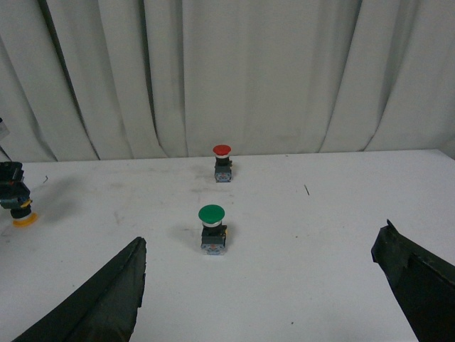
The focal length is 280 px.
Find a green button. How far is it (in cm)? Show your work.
Pixel: (210, 214)
Edges: (198, 214), (224, 214)
Span in the image = 224 − 198 = 26 px
True span ≈ 3.6 cm
Depth = focal length × true span ÷ span in the image = 280 × 3.6 ÷ 26 = 38.8 cm
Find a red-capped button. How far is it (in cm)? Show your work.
Pixel: (220, 149)
Edges: (212, 150), (230, 150)
Span in the image = 230 − 212 = 18 px
True span ≈ 3.6 cm
Depth = focal length × true span ÷ span in the image = 280 × 3.6 ÷ 18 = 56.0 cm
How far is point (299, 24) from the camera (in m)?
0.53
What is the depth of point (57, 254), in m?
0.45
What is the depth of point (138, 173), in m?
0.65
